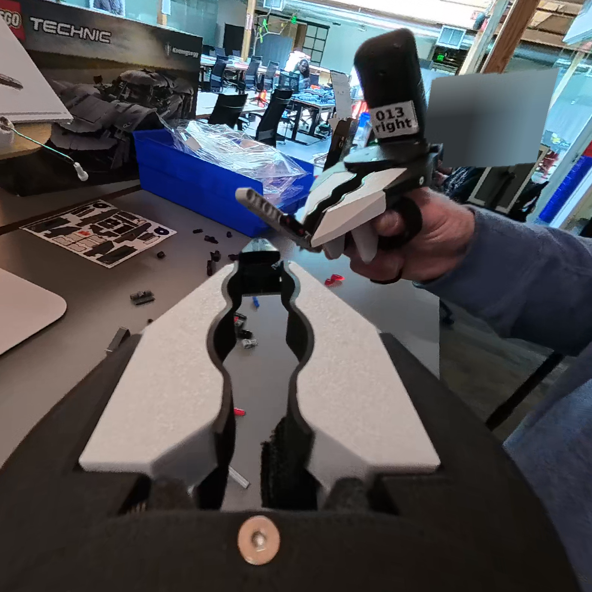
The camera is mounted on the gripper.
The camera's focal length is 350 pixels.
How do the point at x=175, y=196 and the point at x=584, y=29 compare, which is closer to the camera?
The point at x=175, y=196

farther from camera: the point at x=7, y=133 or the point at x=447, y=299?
The point at x=447, y=299

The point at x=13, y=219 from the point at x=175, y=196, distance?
Approx. 26 centimetres

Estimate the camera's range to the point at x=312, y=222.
Approx. 25 centimetres

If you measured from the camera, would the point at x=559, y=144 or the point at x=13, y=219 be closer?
The point at x=13, y=219

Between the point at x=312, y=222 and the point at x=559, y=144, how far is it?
Approx. 597 centimetres

